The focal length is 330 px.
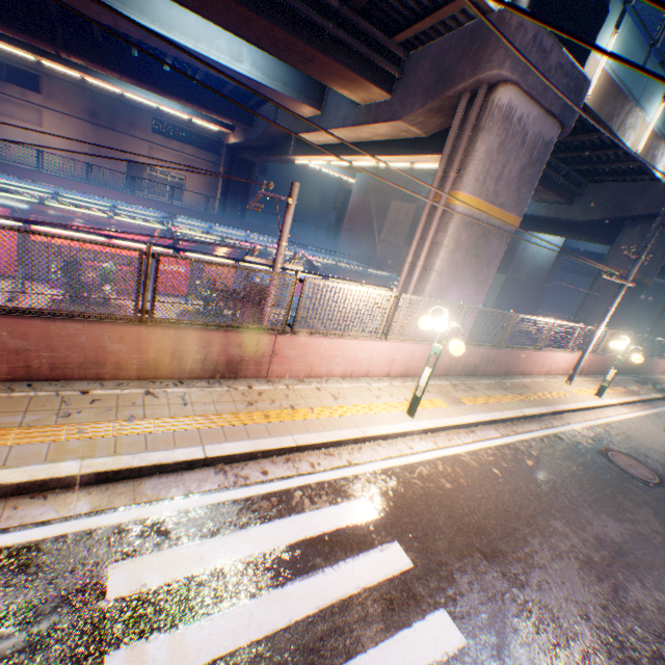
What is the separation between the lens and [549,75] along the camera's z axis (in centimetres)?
906

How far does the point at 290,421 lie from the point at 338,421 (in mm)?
942

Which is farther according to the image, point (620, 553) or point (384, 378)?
point (384, 378)

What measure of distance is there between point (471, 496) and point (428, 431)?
1.58 metres

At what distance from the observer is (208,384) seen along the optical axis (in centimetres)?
611

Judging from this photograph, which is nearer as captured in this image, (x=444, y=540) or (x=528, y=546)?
(x=444, y=540)

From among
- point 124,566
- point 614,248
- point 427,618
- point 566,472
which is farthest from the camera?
point 614,248

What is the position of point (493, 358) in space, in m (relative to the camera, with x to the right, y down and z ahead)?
(5.23, 0.86, 10.83)

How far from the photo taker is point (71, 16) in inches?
696

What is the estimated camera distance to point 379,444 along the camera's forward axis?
6.23 m

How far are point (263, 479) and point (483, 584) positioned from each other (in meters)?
3.10

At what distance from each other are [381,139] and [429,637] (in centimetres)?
1543

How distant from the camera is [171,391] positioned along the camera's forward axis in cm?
566

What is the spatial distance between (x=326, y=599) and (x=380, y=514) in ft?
4.77

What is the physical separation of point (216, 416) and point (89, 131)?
45.5 m

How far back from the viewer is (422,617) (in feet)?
11.7

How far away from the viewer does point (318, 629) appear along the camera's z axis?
320cm

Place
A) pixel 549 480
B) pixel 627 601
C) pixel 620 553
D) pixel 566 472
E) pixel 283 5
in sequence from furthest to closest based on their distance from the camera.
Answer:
pixel 283 5, pixel 566 472, pixel 549 480, pixel 620 553, pixel 627 601

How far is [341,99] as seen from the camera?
14.3 meters

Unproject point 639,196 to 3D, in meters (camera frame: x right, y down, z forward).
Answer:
(15.29, -6.75, 16.56)

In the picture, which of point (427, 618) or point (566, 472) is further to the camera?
point (566, 472)

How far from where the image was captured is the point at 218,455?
4621 mm

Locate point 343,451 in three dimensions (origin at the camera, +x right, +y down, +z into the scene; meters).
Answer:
(0.19, 2.06, 5.75)
